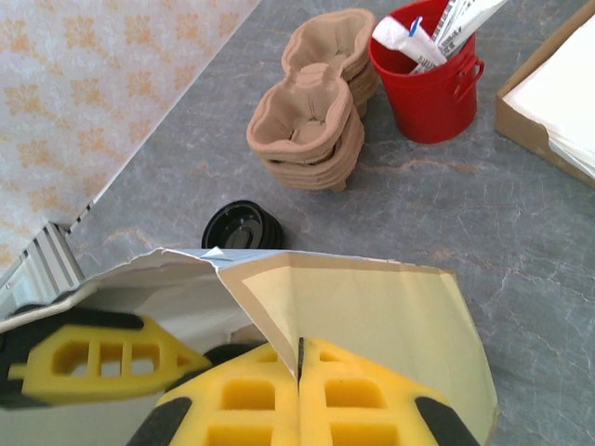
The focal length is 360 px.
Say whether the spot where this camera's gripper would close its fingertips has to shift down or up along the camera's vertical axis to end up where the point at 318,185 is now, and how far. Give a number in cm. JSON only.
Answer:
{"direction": "up", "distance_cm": 7.2}

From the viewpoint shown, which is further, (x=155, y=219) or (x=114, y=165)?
(x=114, y=165)

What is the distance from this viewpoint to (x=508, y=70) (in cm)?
41.0

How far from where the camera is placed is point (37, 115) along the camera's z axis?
2.002 feet

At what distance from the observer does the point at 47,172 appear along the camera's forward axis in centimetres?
66.7

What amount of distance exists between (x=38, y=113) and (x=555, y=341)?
0.780m

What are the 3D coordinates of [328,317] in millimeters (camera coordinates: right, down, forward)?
(9, 30, 114)

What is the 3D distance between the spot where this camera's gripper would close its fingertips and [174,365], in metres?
0.066

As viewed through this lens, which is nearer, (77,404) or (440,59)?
(77,404)

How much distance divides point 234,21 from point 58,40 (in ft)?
1.085

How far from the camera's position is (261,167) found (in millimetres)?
518

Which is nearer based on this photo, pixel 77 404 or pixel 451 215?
pixel 77 404

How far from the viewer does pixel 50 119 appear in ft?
2.053

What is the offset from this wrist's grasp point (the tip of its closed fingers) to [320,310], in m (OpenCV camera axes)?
(0.005, -0.007, 0.018)

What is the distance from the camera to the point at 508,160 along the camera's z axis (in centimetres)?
37.3

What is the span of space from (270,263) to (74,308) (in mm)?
72

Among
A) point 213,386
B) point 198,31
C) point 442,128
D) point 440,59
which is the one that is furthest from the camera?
point 198,31

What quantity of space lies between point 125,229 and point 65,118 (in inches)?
9.28

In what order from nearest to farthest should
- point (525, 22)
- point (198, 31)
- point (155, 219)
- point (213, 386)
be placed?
point (213, 386) → point (525, 22) → point (155, 219) → point (198, 31)

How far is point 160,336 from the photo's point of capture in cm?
13.6

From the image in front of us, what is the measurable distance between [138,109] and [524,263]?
70.3 centimetres

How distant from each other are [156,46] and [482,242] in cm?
65.4

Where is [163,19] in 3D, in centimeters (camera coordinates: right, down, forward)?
(-25.3, -36.7, 66.1)

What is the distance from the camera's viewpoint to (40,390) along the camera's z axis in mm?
104

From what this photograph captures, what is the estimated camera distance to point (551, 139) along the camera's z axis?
12.57 inches

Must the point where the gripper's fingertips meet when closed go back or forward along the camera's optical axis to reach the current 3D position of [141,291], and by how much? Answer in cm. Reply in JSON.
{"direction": "forward", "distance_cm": 4.3}

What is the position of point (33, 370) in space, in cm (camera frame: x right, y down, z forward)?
(-7.9, 4.4, 10.5)
